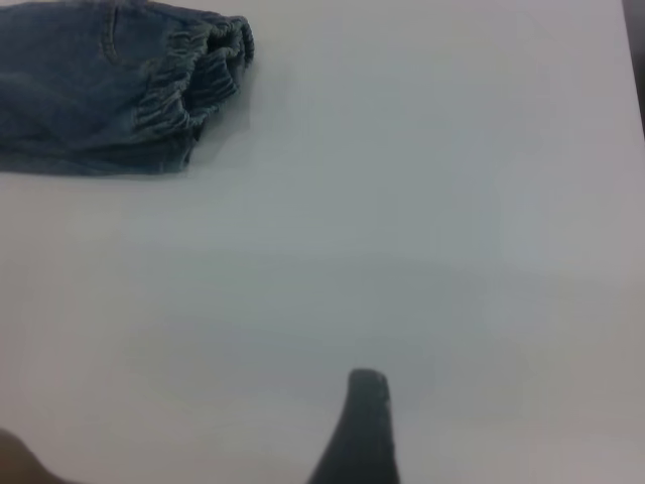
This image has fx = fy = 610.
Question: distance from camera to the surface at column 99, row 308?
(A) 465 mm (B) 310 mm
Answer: A

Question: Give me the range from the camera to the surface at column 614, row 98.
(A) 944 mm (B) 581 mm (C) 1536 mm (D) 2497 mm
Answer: B

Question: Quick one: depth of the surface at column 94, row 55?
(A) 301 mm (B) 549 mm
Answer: B

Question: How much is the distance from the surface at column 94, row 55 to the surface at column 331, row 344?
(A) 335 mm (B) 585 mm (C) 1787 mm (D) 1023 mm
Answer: A

